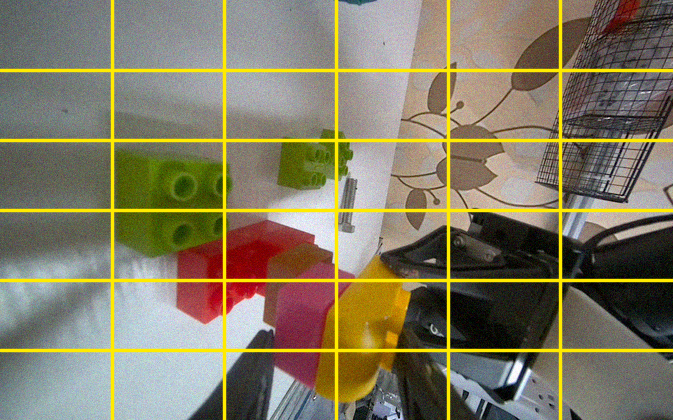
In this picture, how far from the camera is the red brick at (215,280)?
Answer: The depth is 10.2 cm.
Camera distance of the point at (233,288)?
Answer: It's roughly 11.1 cm from the lens.
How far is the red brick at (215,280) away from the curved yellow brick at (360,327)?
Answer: I get 6.6 cm.
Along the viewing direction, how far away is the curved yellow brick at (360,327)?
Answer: That's 7.9 cm.
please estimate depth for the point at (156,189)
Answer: 7.6 cm or so.
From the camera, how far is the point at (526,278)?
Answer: Close to 12.4 cm.
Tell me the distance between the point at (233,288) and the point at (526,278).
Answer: Roughly 14.9 cm.
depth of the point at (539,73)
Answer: That's 50.5 cm.
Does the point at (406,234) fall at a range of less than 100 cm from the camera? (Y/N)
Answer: Y
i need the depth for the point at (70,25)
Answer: It's about 6.3 cm away.
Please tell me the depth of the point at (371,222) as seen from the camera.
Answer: It's about 49.1 cm away.
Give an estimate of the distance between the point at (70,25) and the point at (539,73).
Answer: Roughly 71.3 cm in a straight line.
